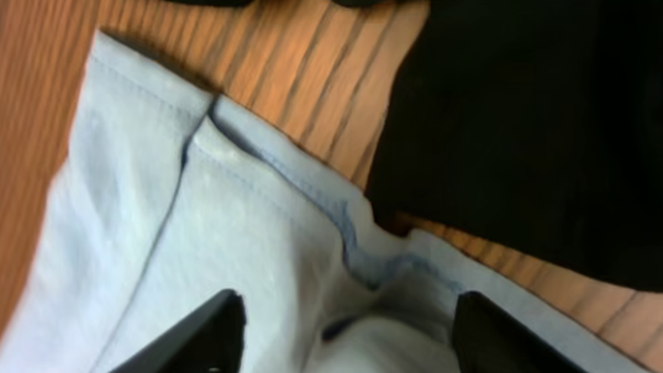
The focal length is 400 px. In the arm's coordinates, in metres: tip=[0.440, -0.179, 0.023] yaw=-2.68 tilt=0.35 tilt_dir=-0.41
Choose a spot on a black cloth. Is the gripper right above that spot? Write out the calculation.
Black cloth: pixel (562, 147)
Where the gripper would land: (368, 266)
Offset right in the image ≈ 0.050 m
Offset up in the image ≈ 0.039 m
Image right, in the arm's axes = (cos(yaw), sin(yaw)) = (cos(-2.68), sin(-2.68)) = (-0.895, -0.445)
Image up, in the arm's axes = (-sin(yaw), cos(yaw)) = (0.445, -0.895)
Move = offset right * image right + offset up * image up = 0.050 * (-0.895, -0.445) + 0.039 * (0.445, -0.895) = (-0.027, -0.057) m
Goal = tip + move = (0.440, -0.179) + (-0.027, -0.057) = (0.413, -0.236) m
Distance to move = sqrt((-0.027)^2 + (-0.057)^2) = 0.063 m
Lined up (within 0.02 m)? 0.063 >= 0.02, so no
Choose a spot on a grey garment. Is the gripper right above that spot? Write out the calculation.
Grey garment: pixel (196, 210)
Where the gripper would land: (368, 266)
Offset right in the image ≈ -0.060 m
Offset up in the image ≈ 0.013 m
Image right, in the arm's axes = (cos(yaw), sin(yaw)) = (cos(-2.68), sin(-2.68)) = (-0.895, -0.445)
Image up, in the arm's axes = (-sin(yaw), cos(yaw)) = (0.445, -0.895)
Move = offset right * image right + offset up * image up = -0.060 * (-0.895, -0.445) + 0.013 * (0.445, -0.895) = (0.059, 0.015) m
Goal = tip + move = (0.440, -0.179) + (0.059, 0.015) = (0.499, -0.164) m
Distance to move = sqrt(0.059^2 + 0.015^2) = 0.061 m
Lined up (within 0.02 m)? 0.061 >= 0.02, so no
